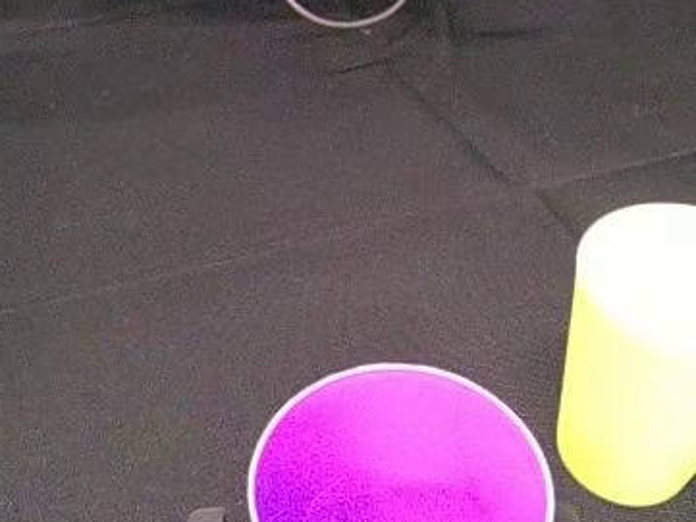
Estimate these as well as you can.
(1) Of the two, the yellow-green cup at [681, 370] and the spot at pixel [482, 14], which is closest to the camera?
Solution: the yellow-green cup at [681, 370]
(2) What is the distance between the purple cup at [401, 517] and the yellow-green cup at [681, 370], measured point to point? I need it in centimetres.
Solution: about 7.9 cm
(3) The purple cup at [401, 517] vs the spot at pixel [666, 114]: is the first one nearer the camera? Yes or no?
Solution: yes
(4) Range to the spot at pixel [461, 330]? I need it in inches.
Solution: about 11.9 in
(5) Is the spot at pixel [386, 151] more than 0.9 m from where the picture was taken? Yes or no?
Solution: no
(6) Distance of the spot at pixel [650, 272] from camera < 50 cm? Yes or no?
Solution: yes
